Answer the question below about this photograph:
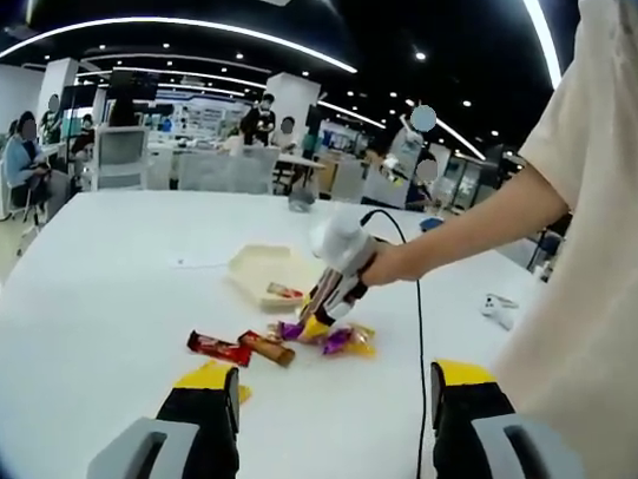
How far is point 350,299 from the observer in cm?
33.9

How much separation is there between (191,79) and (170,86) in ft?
1.961

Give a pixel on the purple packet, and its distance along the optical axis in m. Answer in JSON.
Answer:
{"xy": [290, 330], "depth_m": 0.391}

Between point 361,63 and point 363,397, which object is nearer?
point 363,397

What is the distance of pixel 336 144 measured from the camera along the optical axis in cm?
574.8

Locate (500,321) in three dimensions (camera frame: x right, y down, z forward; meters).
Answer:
(0.543, 0.241, 0.575)

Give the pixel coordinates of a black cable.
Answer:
(420, 320)

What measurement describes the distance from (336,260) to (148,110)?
697.7cm

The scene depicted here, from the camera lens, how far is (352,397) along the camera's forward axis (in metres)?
0.303

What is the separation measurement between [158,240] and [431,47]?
4111 millimetres

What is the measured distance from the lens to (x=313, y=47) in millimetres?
3234

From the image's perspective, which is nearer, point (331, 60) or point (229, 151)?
point (229, 151)

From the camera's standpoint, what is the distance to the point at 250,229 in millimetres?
759

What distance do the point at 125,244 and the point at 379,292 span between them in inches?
25.72

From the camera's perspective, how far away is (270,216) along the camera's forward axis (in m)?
0.912

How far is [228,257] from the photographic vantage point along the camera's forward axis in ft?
1.873

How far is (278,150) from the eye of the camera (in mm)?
2381

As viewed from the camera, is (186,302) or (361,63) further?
(361,63)

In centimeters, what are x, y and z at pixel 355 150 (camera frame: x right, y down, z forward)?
(87.8, -219.0, 583.3)

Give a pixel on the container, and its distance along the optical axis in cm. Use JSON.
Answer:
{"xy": [255, 266], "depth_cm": 55.3}
